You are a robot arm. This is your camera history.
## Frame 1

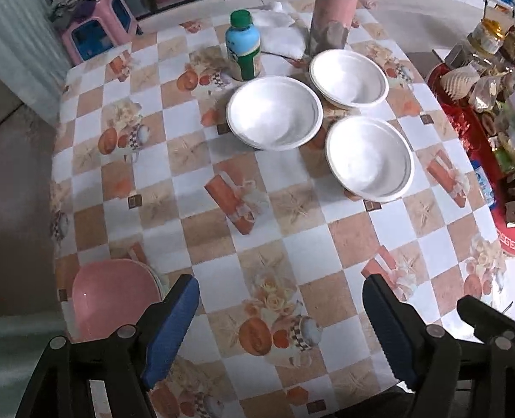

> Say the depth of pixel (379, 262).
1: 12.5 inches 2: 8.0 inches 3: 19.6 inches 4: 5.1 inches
1: 12.5 inches
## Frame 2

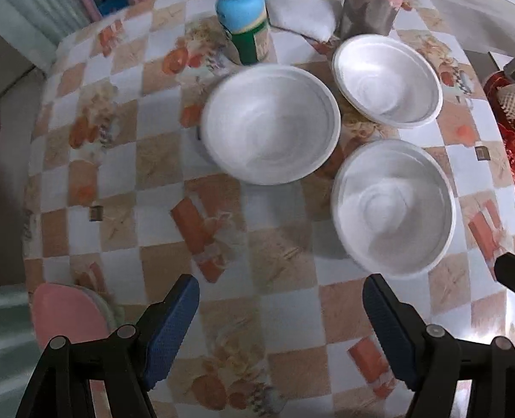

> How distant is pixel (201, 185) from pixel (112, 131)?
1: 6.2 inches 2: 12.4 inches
1: 6.2 inches
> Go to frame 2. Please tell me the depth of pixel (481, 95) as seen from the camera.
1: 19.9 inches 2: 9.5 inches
2: 9.5 inches
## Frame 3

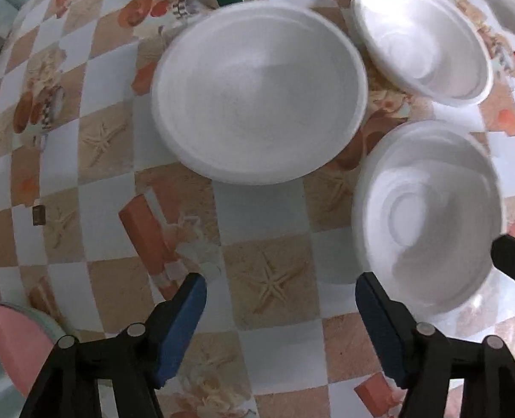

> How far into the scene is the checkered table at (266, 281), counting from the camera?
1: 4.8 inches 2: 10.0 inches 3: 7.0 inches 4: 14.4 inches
3: 7.0 inches
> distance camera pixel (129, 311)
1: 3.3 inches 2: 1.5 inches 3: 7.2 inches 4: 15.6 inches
3: 7.2 inches
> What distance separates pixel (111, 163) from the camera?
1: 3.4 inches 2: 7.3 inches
2: 7.3 inches
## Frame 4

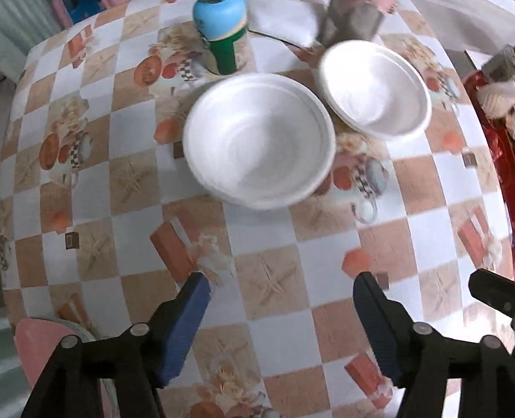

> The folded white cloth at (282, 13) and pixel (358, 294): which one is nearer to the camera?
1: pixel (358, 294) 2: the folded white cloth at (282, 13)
1: pixel (358, 294)
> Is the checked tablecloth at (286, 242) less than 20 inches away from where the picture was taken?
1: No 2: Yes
2: Yes
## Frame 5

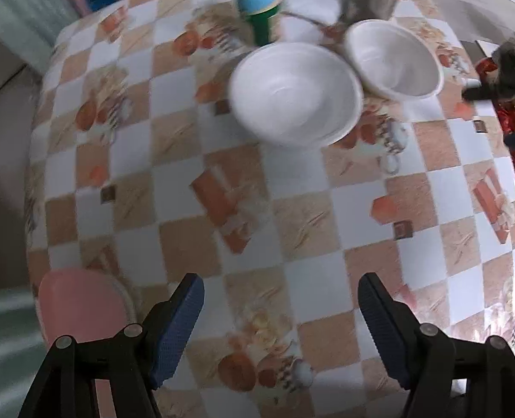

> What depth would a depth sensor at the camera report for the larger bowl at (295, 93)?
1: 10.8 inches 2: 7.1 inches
1: 10.8 inches
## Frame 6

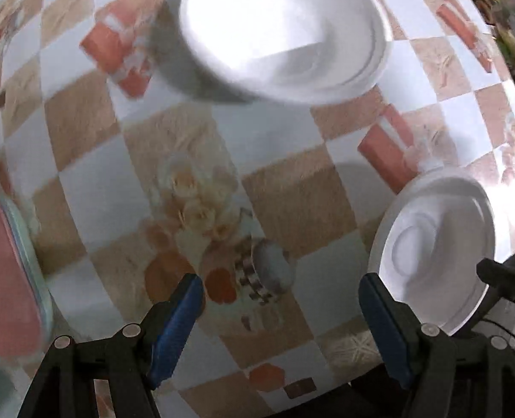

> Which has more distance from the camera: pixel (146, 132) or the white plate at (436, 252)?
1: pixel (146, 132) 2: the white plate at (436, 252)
2: the white plate at (436, 252)
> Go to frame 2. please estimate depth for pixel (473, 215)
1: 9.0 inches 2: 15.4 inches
1: 9.0 inches
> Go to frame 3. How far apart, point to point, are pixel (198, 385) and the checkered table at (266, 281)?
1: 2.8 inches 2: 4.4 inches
2: 4.4 inches
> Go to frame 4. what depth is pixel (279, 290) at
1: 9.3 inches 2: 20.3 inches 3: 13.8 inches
1: 9.3 inches
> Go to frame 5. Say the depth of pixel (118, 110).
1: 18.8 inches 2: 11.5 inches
2: 11.5 inches
